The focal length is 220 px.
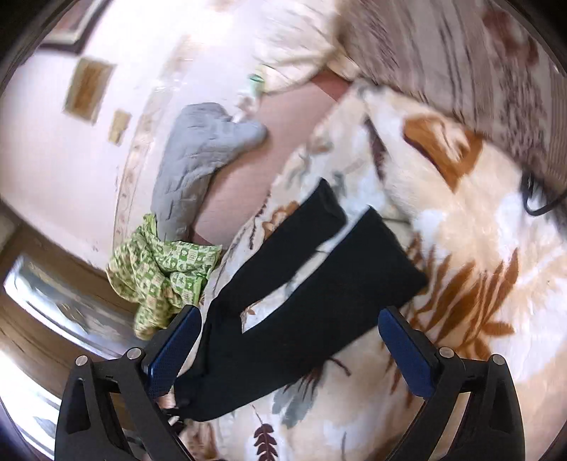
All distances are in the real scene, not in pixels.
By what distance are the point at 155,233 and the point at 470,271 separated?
0.955 m

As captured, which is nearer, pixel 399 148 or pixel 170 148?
pixel 399 148

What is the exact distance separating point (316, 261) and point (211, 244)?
571 mm

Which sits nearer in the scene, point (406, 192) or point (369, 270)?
point (406, 192)

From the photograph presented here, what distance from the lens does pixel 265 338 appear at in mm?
289

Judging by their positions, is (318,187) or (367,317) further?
(318,187)

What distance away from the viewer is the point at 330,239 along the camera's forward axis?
0.275 m

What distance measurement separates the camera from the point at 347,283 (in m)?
0.207

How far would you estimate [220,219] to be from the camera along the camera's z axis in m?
0.699

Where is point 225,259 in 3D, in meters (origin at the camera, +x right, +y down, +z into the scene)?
(-0.195, 0.046, 0.660)

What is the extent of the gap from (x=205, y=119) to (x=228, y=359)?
65.3 cm

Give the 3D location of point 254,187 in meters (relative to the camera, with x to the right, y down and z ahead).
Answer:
(-0.100, -0.166, 0.620)

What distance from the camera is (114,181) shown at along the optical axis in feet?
2.717

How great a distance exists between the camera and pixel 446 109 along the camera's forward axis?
16.6 cm

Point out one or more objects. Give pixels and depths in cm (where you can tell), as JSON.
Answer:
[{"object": "black cable", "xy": [536, 212]}, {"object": "leaf-patterned blanket", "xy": [461, 270], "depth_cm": 10.5}, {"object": "black pants", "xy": [312, 294], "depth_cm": 24.9}]

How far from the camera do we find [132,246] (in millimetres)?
691

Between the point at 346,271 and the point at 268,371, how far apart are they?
6.83 inches

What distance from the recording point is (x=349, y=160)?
0.306 m
